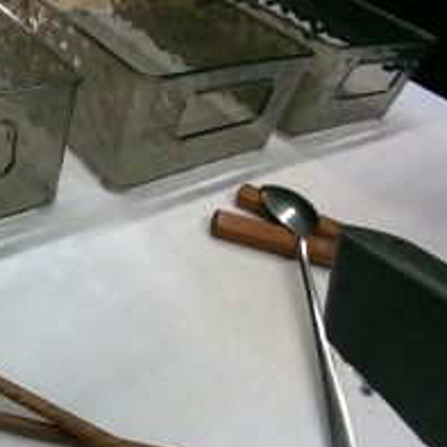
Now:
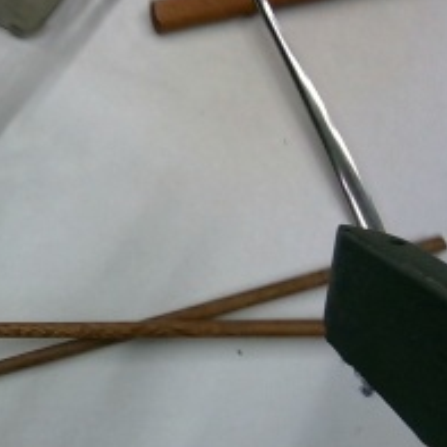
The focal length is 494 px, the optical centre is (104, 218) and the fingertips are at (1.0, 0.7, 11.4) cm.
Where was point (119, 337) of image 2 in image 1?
[78, 436]
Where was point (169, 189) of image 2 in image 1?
[174, 345]
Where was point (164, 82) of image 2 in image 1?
[203, 269]
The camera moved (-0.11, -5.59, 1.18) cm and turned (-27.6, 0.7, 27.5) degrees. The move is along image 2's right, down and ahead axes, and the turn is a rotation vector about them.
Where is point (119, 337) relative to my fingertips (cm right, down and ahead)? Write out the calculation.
Match in image 1: (78, 436)
Lens distortion: small
Without the rotation = (78, 436) rotated by (27.6, -0.7, -27.5) degrees = (115, 184)
Parallax in y = 184 - 337 = -153 px
Pixels from centre = 184 - 218 = -34 px
Depth = (focal length * move down - pixels from centre * move ahead) / parallax = (494 * (-5.59) - (-34) * 1.18) / (-153) = (-2761.46 - (-40.12)) / (-153) = -2721.34 / (-153) = 17.8 cm
Right of the camera = (x - centre x) * depth / focal length = (119 - 104) * 17.8 / 494 = 0.5 cm
Down from the camera = (y - centre y) * depth / focal length = (337 - 218) * 17.8 / 494 = 4.3 cm
From the fingertips = (right, down, depth) - fingertips = (0.5, 4.3, 17.8) - (1.0, 0.7, 11.4) = (-0.5, 3.6, 6.4) cm
Between the fingers? no
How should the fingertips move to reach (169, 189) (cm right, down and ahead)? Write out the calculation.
Match in image 1: (174, 345)
Lens distortion: small
Without the rotation = (174, 345) rotated by (27.6, -0.7, -27.5) degrees = (162, 65)
Parallax in y = 65 - 189 = -124 px
Pixels from centre = 65 - 218 = -153 px
Depth = (focal length * move down - pixels from centre * move ahead) / parallax = (494 * (-5.59) - (-153) * 1.18) / (-124) = (-2761.46 - (-180.54)) / (-124) = -2580.92 / (-124) = 20.8 cm
Right of the camera = (x - centre x) * depth / focal length = (169 - 104) * 20.8 / 494 = 2.7 cm
Down from the camera = (y - centre y) * depth / focal length = (189 - 218) * 20.8 / 494 = -1.2 cm
From the fingertips = (right, down, depth) - fingertips = (2.7, -1.2, 20.8) - (1.0, 0.7, 11.4) = (1.7, -1.9, 9.4) cm
Between the fingers? no
